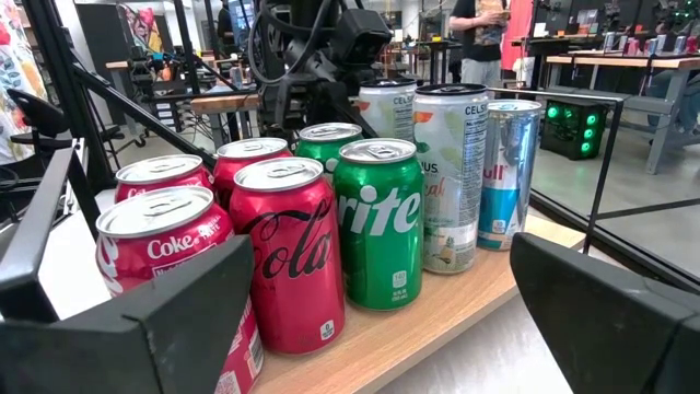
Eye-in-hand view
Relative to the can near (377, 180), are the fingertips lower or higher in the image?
lower
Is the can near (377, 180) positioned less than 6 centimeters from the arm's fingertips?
no
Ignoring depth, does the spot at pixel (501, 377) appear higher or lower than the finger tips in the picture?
lower
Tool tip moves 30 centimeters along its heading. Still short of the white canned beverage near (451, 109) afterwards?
no
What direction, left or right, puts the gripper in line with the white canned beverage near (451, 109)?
right
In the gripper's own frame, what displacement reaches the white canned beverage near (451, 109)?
right 6.2 centimeters / up 2.4 centimeters / forward 16.7 centimeters
